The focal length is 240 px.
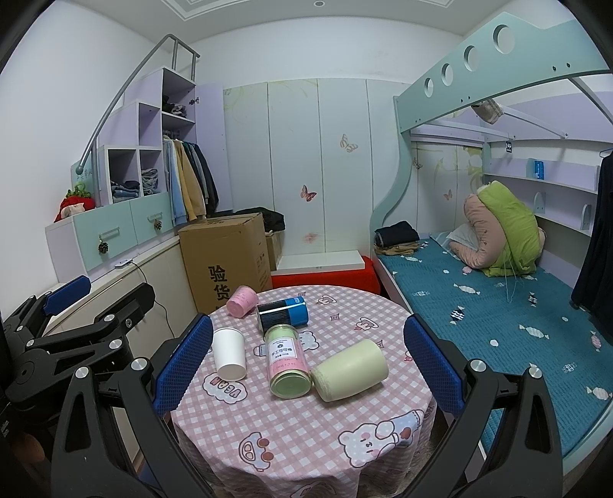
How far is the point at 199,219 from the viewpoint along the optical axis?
4.986 ft

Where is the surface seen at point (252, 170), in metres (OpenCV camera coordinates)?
(-0.427, -0.628, 1.793)

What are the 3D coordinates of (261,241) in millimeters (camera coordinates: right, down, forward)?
(-271, -46, 1414)

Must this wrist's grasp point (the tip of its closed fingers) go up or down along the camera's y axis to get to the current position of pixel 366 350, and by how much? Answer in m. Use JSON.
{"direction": "down", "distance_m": 0.119}

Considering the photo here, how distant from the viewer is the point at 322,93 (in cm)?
158.8

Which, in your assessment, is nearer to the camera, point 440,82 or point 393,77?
point 440,82

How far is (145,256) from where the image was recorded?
0.980m

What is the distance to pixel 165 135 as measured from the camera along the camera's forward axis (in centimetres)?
129.0

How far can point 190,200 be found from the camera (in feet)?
4.442

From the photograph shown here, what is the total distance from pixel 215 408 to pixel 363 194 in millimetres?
1778

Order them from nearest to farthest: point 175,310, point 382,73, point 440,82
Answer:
point 440,82 → point 175,310 → point 382,73

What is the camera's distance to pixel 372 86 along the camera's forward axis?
1542 mm

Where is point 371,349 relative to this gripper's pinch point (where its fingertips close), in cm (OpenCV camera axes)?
(10.0, 11.8, 20.2)

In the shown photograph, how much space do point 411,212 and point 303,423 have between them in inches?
73.77

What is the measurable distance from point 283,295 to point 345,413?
43.0 cm

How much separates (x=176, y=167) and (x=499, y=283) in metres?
2.093

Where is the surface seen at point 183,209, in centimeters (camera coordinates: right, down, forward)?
(-76.2, -24.5, 131.8)

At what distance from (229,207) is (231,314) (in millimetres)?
1396

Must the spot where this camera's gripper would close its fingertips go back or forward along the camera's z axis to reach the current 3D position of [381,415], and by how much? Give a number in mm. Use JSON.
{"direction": "forward", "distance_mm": 150}

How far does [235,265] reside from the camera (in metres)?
1.255

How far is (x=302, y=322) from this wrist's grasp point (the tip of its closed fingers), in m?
0.411

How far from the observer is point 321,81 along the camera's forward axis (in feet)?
5.094

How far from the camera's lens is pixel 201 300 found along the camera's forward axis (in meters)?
1.351

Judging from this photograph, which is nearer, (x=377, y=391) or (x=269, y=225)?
(x=377, y=391)

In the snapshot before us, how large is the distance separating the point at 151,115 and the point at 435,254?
2226mm

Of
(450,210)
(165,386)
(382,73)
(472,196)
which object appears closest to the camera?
(165,386)

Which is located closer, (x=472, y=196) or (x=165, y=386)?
(x=165, y=386)
